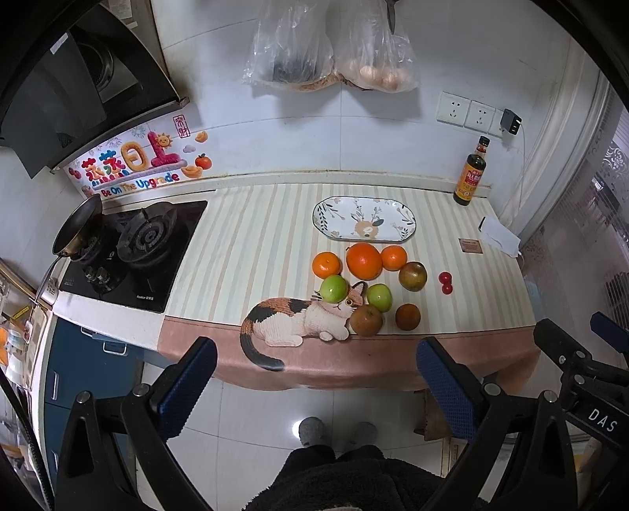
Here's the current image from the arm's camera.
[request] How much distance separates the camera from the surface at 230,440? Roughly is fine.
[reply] Estimated at 0.97 m.
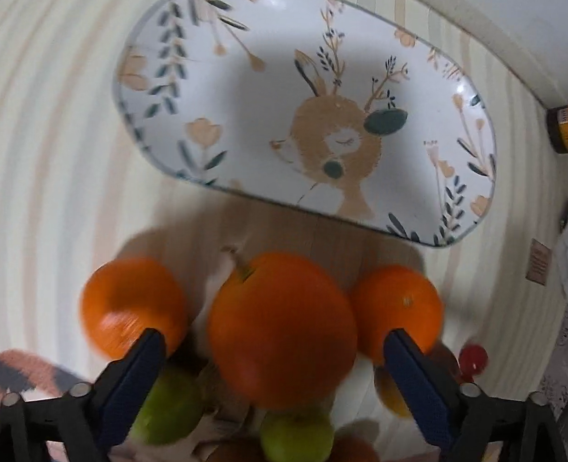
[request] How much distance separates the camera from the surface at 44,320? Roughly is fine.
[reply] Estimated at 0.14 m.
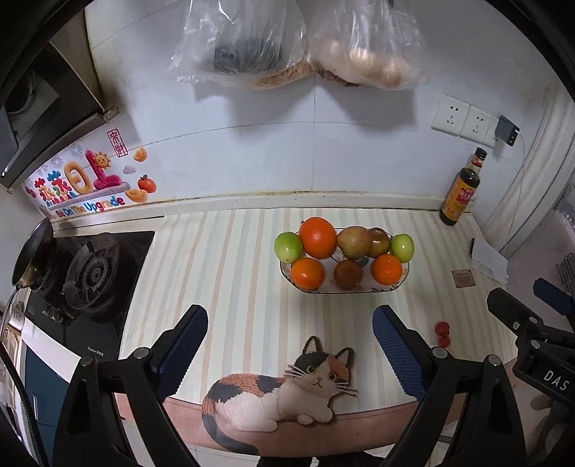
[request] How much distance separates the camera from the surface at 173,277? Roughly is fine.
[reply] Estimated at 0.46 m.
